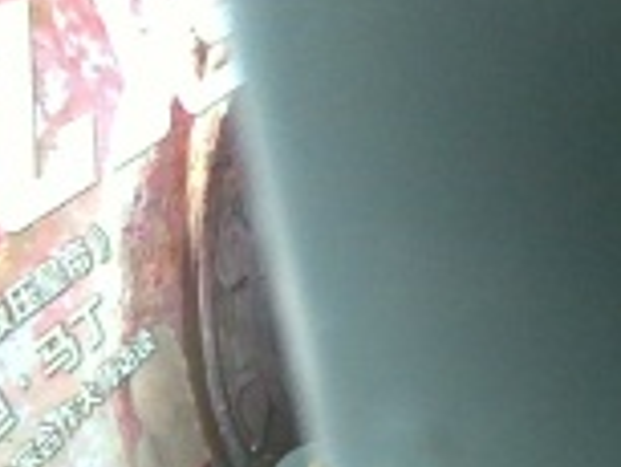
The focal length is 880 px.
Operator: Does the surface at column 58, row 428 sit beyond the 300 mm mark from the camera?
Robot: No
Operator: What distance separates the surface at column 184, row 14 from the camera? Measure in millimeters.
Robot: Approx. 160 mm
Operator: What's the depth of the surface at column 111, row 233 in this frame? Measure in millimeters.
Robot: Approx. 138 mm
